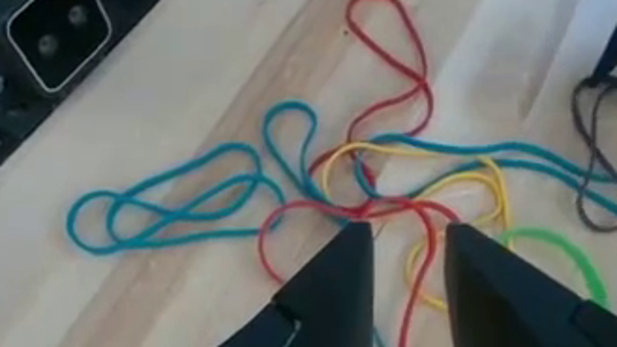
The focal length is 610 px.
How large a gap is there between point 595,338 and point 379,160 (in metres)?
0.200

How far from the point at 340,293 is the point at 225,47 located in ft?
0.771

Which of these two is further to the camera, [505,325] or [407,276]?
[407,276]

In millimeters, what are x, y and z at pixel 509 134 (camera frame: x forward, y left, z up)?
(270, -91, 18)

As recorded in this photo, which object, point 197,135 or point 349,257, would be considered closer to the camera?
point 349,257

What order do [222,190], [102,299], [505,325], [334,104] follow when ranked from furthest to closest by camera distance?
[334,104], [222,190], [102,299], [505,325]

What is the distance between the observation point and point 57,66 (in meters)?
0.264

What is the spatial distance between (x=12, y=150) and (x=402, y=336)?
18.0 cm

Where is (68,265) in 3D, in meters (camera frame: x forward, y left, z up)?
(0.244, 0.091, -0.035)

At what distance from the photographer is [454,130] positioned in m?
0.271

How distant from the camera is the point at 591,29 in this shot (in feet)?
0.981

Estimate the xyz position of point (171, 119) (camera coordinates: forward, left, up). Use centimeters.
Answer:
(27.6, 6.0, 2.4)

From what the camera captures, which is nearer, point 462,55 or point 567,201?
point 567,201

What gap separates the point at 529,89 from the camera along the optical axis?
28.1 cm

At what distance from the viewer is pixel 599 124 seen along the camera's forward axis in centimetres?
27.1

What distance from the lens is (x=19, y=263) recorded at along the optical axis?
0.805 ft

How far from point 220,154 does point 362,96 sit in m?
0.070

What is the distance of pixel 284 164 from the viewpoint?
263 mm

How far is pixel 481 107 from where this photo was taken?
0.277m

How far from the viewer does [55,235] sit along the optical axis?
0.251 metres

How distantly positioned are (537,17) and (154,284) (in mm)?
223

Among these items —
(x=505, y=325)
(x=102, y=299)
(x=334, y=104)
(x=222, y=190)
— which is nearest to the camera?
(x=505, y=325)

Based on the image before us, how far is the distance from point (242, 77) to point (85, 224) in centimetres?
9.3
